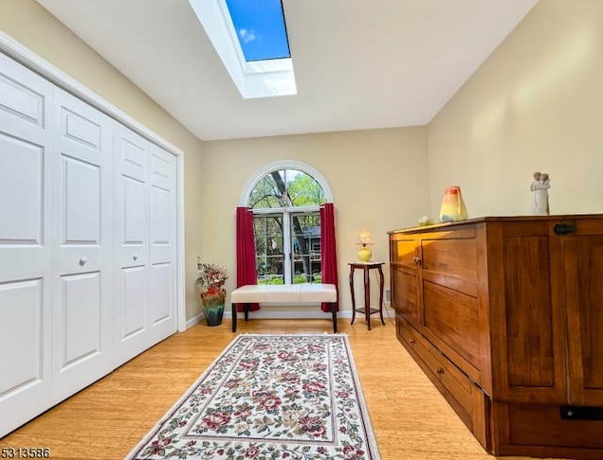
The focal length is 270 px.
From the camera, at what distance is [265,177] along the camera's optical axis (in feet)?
13.4

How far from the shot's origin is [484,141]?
2.51m

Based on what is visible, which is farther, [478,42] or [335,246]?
[335,246]

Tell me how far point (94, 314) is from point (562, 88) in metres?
3.61

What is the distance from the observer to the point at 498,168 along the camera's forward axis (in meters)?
2.34

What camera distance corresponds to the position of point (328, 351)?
262 centimetres

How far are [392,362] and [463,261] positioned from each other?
129 centimetres

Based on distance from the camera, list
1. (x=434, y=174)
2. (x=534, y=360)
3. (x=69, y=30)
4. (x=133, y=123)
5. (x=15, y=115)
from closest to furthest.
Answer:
1. (x=534, y=360)
2. (x=15, y=115)
3. (x=69, y=30)
4. (x=133, y=123)
5. (x=434, y=174)

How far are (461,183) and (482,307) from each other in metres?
2.04

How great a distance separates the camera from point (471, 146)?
108 inches

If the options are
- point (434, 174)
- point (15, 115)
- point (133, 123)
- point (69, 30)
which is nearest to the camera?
point (15, 115)

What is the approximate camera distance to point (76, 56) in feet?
6.57

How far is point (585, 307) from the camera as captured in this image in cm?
123

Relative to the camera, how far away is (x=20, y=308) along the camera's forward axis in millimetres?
1612

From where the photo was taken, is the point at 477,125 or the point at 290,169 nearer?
the point at 477,125

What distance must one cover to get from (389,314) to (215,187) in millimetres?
3088

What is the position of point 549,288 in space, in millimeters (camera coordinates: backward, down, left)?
(-1266, 272, -1156)

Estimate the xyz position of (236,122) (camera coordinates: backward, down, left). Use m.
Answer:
(-3.50, -1.39, 0.84)

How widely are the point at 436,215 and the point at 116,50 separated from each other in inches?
149

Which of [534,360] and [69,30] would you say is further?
[69,30]

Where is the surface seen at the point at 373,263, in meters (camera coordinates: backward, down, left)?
(-3.41, 0.42, -0.90)

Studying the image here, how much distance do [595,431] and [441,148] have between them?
293 cm

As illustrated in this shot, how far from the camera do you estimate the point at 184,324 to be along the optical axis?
11.1 feet
